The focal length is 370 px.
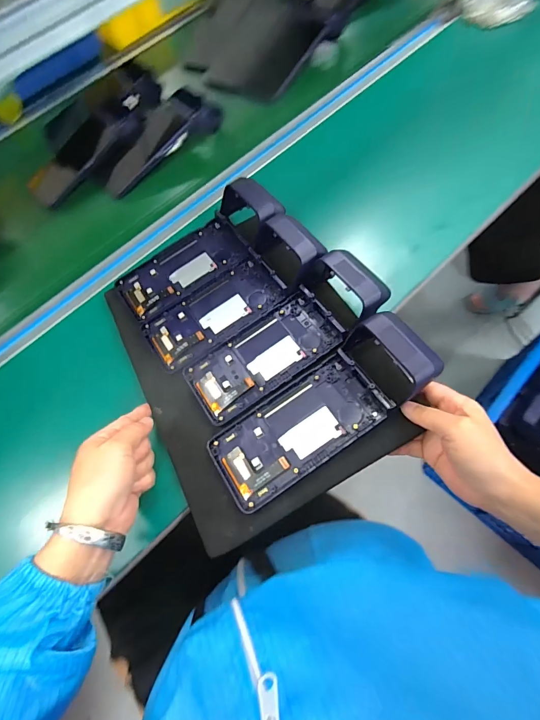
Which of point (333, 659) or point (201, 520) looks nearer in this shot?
point (333, 659)

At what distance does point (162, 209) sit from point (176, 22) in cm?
53.3

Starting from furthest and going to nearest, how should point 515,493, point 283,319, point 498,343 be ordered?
point 498,343, point 283,319, point 515,493

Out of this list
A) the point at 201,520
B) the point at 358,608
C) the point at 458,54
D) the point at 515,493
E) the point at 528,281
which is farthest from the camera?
the point at 528,281

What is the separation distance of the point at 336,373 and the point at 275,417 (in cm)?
7.5

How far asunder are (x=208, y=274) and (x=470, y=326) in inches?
41.81

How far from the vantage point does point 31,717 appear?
23.0 centimetres

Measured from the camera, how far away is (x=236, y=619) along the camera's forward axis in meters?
0.238

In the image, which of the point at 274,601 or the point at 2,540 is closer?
the point at 274,601

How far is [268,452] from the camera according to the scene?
35.0cm

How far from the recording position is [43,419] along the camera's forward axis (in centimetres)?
52.3

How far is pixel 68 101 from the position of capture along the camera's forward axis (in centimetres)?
72.3

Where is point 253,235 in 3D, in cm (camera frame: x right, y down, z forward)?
(-2.1, -15.5, 44.8)

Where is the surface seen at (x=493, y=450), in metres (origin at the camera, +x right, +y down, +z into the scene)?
(0.180, 0.072, 0.298)

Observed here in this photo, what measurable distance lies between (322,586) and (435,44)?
832 mm

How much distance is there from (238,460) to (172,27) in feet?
3.143

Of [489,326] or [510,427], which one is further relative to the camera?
[489,326]

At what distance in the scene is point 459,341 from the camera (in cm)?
123.5

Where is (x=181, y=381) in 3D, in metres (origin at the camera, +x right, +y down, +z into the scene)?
(-0.097, 0.024, 0.397)

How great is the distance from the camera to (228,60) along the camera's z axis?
33.43 inches

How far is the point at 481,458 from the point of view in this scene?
0.974ft

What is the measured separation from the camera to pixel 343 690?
0.606ft

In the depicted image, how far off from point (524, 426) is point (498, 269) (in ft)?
1.823
